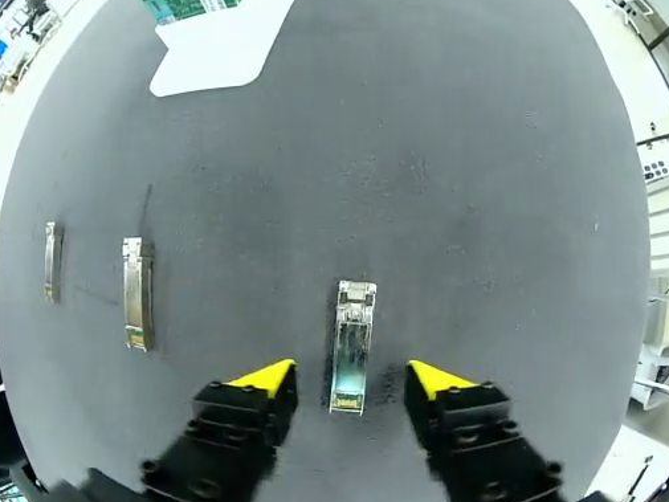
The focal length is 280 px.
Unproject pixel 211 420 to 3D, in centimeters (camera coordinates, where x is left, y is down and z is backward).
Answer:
(4.3, 5.5, -7.4)

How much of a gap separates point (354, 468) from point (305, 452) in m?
0.03

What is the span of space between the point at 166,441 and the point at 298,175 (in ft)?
0.56

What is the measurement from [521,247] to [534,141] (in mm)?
66

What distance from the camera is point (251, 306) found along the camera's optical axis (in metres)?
0.12

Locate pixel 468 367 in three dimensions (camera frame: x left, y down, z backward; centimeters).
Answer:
(-6.1, 5.4, -11.0)

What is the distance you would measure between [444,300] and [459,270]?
1.5 centimetres

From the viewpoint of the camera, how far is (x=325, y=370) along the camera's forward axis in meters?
0.12

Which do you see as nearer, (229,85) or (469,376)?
(469,376)

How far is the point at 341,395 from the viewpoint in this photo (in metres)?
0.11

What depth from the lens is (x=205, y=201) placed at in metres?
0.13

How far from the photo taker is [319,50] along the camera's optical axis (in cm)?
13.3

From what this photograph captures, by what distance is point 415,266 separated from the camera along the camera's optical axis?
0.12m

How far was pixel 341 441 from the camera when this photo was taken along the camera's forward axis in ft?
0.36

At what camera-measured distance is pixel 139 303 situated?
11.5 cm

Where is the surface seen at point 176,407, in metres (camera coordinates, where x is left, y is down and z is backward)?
(0.088, 0.083, -0.116)

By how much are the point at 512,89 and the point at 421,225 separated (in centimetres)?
11.2

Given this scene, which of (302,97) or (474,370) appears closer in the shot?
(474,370)

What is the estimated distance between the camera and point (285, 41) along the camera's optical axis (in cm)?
13.6

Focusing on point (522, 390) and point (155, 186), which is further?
point (155, 186)
